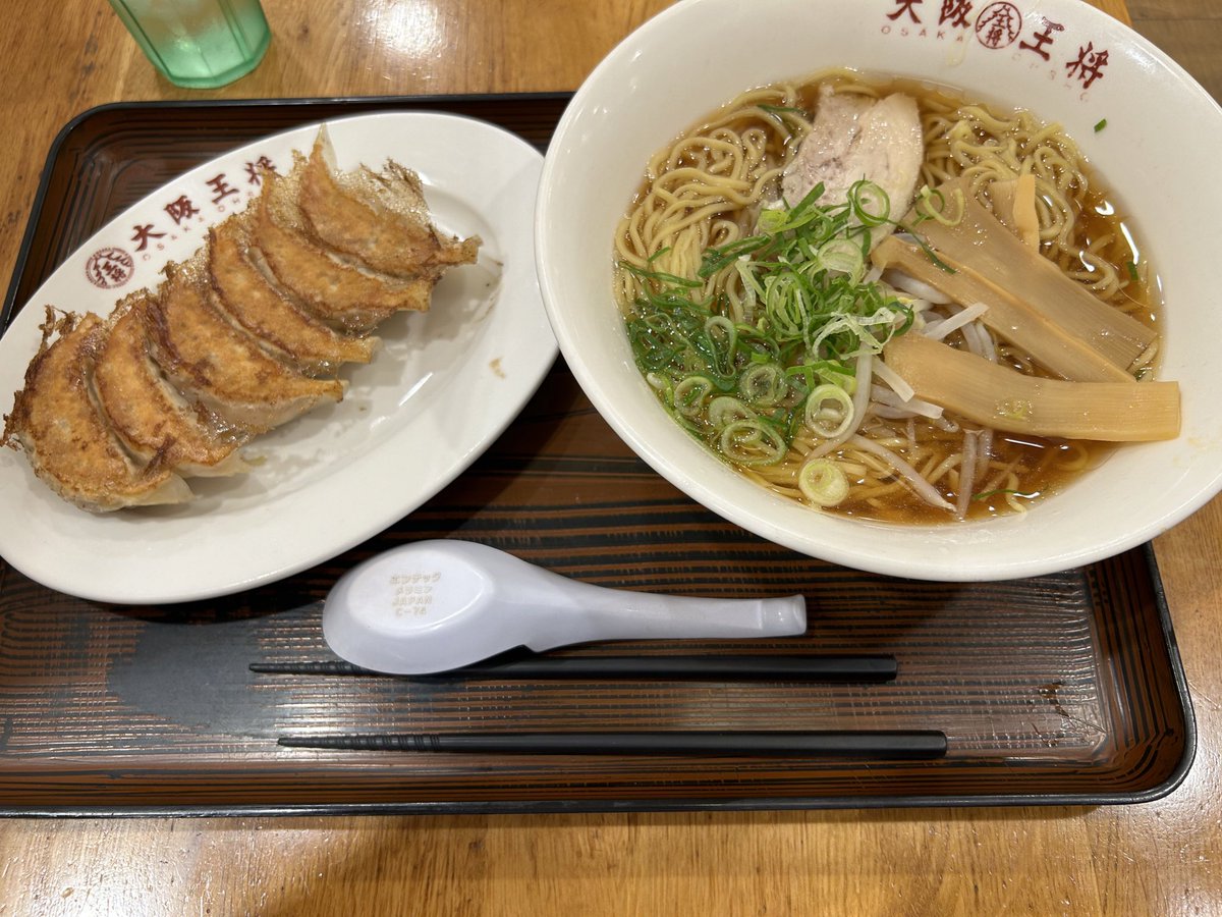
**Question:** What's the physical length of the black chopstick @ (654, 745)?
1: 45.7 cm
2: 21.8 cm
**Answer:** 2

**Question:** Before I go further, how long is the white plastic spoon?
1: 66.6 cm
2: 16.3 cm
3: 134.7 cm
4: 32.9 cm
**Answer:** 2

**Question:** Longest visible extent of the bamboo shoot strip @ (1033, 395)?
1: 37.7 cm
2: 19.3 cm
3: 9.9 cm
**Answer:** 3

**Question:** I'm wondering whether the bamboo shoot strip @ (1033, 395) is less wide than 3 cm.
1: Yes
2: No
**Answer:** 1

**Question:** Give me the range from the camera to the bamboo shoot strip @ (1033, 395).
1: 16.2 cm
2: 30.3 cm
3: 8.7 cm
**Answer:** 2

